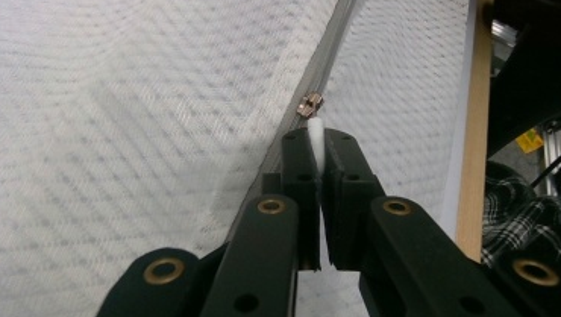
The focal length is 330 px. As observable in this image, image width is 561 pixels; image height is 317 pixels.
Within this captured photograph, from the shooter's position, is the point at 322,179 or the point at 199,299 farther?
the point at 322,179

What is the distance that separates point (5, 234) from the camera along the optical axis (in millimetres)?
114

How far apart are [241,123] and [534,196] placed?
0.924ft

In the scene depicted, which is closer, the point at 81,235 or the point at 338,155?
the point at 338,155

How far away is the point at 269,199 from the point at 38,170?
3.92 inches

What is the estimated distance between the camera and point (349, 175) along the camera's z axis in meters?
0.083

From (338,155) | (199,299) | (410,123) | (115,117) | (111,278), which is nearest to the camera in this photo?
(199,299)

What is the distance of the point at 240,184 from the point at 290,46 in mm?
87

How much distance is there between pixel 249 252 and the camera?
0.200ft

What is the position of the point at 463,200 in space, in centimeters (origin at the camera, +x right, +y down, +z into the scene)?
(10.5, 2.4, 18.3)

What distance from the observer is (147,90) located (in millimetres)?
153

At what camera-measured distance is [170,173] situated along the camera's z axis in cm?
13.9

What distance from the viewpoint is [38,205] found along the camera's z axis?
120 mm

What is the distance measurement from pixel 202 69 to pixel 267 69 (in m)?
0.034

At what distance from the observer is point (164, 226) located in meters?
0.129

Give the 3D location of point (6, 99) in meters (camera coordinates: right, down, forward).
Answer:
(-0.109, -0.023, 0.135)

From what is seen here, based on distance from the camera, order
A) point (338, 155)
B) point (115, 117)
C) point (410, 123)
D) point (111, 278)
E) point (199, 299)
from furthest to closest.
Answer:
point (410, 123), point (115, 117), point (111, 278), point (338, 155), point (199, 299)

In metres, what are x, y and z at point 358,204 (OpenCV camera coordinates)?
(0.019, 0.011, 0.080)

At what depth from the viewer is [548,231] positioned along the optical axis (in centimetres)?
25.1

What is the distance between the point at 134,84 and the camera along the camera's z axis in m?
0.153

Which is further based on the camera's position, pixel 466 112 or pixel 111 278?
pixel 466 112

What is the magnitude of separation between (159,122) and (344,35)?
12.1cm

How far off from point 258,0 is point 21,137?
137mm
